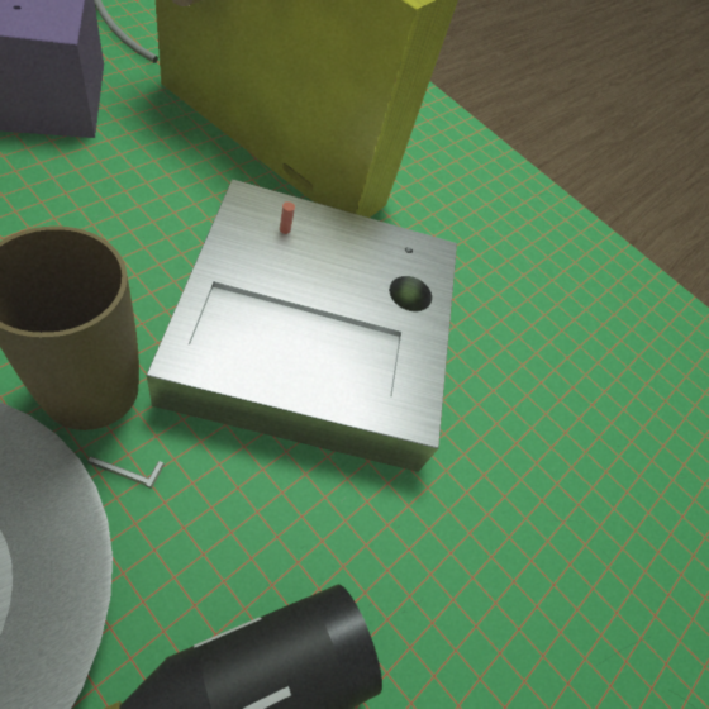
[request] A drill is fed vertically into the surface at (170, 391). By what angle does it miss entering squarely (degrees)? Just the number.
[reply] 90
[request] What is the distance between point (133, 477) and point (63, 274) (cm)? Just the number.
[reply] 10.0
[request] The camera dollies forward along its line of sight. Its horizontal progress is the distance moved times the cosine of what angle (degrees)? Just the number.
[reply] 56
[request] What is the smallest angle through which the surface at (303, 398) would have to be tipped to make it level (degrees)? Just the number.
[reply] 0
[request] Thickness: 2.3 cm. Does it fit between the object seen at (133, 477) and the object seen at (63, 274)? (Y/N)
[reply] N
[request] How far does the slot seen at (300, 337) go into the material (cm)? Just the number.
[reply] 0.5
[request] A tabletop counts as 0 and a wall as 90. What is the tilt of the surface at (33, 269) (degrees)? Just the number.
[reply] 90
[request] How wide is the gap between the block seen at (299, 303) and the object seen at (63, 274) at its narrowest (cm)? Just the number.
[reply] 0.6
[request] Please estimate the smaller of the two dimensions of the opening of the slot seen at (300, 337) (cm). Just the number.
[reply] 4.3
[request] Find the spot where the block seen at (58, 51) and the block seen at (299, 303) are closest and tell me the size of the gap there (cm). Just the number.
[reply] 11.1
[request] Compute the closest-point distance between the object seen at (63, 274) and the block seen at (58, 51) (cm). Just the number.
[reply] 16.7
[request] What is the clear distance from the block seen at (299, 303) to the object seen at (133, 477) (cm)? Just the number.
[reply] 2.9
